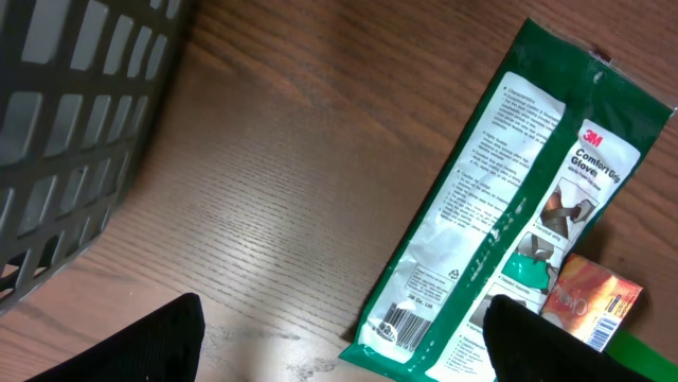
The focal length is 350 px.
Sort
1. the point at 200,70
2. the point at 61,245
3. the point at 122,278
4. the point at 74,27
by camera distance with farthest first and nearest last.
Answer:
the point at 122,278
the point at 200,70
the point at 61,245
the point at 74,27

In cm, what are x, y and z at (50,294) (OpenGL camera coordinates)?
(-23.6, -8.3, -27.6)

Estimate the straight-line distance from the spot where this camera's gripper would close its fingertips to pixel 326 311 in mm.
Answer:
205

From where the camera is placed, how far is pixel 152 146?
25.5 cm

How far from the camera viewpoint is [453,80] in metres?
0.254

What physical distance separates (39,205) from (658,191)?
0.409m

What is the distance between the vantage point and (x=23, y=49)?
103mm

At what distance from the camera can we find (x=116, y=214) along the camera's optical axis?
0.872 ft

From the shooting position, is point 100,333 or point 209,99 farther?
point 100,333

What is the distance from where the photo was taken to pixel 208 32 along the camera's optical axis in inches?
9.48

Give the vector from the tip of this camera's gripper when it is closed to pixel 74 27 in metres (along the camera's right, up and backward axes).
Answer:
(-0.093, 0.091, -0.024)

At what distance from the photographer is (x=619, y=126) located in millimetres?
258

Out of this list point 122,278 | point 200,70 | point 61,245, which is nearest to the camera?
point 61,245

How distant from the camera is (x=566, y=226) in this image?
0.862 ft

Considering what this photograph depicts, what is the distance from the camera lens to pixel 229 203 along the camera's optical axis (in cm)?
26.7

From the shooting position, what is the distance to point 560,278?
0.894 feet

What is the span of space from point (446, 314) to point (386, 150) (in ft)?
0.461

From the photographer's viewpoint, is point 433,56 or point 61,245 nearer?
point 61,245

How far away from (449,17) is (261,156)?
0.559 feet

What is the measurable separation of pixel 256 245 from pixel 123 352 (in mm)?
212

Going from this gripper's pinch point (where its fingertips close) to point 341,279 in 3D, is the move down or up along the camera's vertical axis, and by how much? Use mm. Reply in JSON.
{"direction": "down", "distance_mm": 39}

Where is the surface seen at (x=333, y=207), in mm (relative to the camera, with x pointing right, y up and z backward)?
(-6, -12, -270)

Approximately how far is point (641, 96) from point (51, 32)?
35.6cm

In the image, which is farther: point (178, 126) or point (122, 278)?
point (122, 278)

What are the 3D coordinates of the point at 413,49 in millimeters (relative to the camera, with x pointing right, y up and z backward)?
(52, 103, -249)

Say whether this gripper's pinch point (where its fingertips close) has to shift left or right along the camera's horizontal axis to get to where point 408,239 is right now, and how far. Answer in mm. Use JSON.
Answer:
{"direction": "right", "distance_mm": 54}

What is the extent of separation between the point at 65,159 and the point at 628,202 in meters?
0.379
